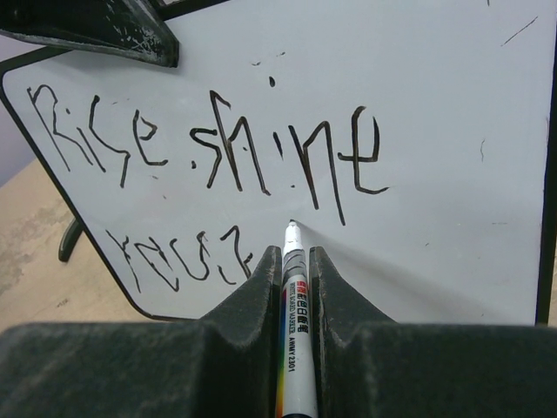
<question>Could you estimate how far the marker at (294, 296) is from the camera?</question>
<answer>Maybe 114 mm.</answer>
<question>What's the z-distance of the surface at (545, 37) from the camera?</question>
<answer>122 mm from the camera.</answer>
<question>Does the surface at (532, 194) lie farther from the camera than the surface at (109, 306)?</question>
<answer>no</answer>
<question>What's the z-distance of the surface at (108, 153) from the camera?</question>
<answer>The depth is 226 mm.</answer>
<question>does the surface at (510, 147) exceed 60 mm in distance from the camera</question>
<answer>yes</answer>
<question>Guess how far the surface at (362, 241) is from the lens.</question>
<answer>That's 197 mm.</answer>
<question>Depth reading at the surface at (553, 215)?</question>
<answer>About 155 mm from the camera.</answer>
